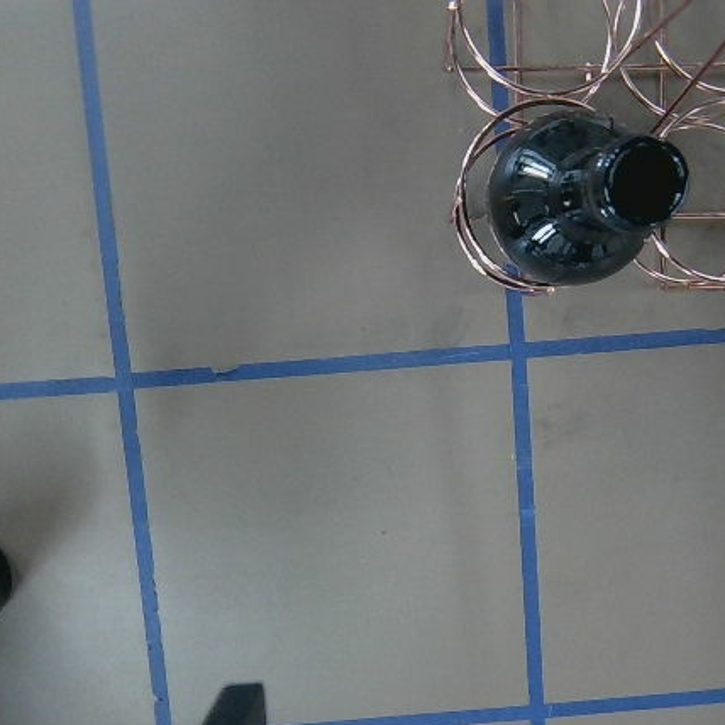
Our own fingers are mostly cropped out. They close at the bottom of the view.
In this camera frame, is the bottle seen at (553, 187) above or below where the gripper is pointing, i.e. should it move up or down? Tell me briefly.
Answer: Go up.
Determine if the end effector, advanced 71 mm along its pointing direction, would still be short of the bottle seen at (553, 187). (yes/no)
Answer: Yes
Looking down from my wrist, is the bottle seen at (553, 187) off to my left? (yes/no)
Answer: No
